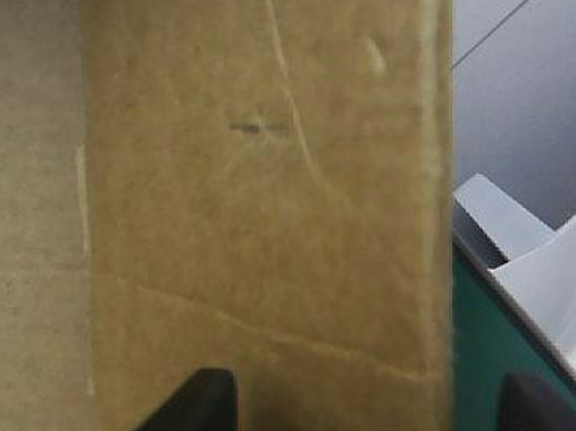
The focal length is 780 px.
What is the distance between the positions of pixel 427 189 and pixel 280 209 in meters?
0.034

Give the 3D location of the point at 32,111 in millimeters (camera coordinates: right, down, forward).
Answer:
(-67, -28, 216)

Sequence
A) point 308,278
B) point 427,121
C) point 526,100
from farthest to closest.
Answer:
1. point 526,100
2. point 308,278
3. point 427,121

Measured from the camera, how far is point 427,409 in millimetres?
99

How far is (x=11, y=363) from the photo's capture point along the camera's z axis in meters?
0.225

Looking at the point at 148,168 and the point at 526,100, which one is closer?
the point at 148,168

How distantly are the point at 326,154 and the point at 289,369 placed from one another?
0.120ft

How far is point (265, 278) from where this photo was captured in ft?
0.427

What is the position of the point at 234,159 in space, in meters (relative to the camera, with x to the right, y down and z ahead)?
(-0.009, -0.010, 0.136)

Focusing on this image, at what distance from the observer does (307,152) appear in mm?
116

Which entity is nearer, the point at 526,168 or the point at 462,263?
the point at 462,263

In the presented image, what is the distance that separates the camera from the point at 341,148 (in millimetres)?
109

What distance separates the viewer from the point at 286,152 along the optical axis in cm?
12.1

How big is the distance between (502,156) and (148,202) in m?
0.512

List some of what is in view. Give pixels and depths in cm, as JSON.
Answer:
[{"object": "box", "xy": [280, 165], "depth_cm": 12.3}]

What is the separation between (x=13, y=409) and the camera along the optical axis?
0.743 feet

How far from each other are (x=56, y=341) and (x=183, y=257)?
0.265 ft

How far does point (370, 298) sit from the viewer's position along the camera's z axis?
107mm
